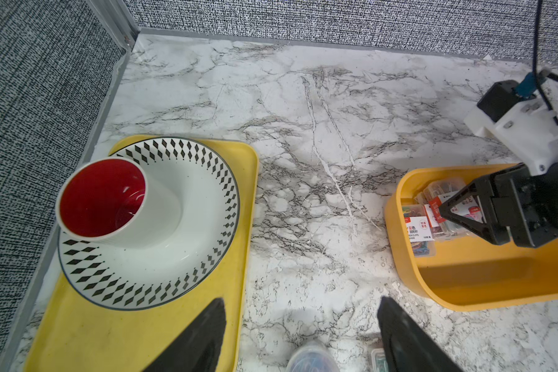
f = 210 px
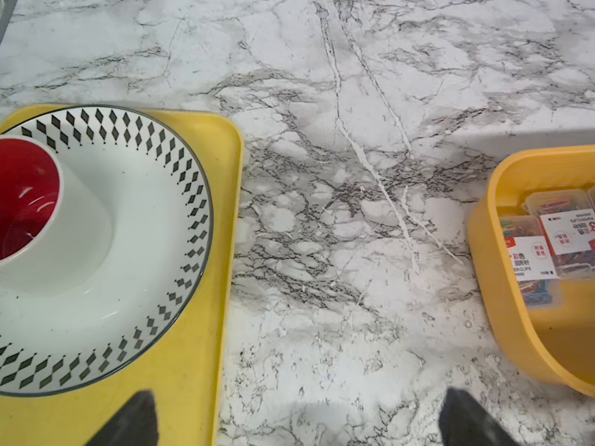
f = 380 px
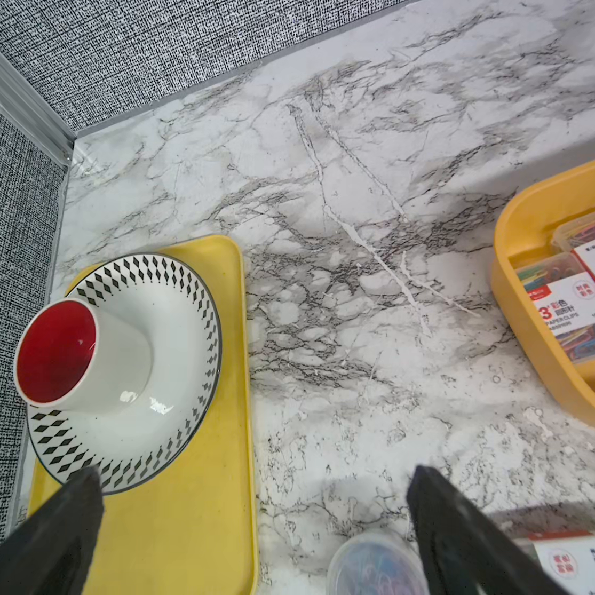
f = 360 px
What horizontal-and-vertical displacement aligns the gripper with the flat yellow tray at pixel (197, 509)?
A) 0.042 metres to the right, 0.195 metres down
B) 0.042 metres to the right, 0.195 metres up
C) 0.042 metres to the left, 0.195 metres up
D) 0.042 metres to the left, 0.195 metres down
D) 0.042 metres to the left, 0.195 metres down
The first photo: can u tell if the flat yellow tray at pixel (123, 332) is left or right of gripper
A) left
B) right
A) left
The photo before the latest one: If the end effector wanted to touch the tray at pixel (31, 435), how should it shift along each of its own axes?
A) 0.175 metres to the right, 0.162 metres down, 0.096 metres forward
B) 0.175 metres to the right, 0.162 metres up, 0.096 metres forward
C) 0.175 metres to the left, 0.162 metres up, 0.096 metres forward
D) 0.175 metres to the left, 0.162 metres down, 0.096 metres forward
D) 0.175 metres to the left, 0.162 metres down, 0.096 metres forward
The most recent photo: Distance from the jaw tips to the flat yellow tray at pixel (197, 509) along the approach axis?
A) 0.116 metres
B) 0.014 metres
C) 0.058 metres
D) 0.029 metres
A) 0.116 metres
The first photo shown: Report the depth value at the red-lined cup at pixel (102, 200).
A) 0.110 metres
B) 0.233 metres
B) 0.233 metres
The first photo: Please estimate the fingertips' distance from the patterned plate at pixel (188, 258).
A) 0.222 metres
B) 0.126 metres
A) 0.222 metres
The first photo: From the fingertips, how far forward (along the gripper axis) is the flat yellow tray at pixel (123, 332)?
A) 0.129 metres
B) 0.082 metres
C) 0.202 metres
B) 0.082 metres
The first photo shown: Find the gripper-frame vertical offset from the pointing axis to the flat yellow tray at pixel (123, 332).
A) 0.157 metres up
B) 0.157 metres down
B) 0.157 metres down
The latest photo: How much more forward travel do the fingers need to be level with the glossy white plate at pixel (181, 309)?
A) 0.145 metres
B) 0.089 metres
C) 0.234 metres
C) 0.234 metres
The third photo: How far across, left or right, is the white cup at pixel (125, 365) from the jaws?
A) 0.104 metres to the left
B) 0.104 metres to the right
A) 0.104 metres to the left
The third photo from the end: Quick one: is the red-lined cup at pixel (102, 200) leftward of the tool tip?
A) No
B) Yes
B) Yes
